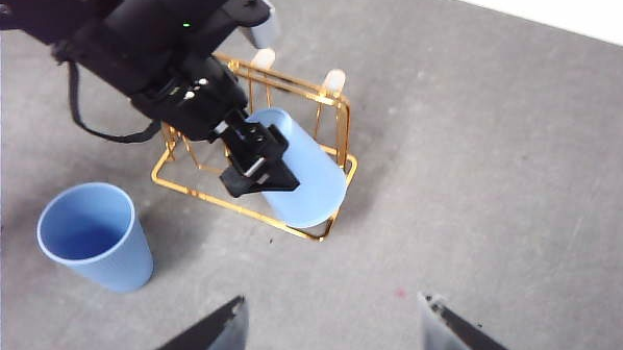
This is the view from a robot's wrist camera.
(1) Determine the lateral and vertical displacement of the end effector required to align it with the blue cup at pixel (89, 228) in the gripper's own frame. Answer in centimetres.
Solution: 25.3 centimetres left, 11.0 centimetres down.
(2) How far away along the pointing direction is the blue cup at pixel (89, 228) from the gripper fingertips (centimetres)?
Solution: 32.3 centimetres.
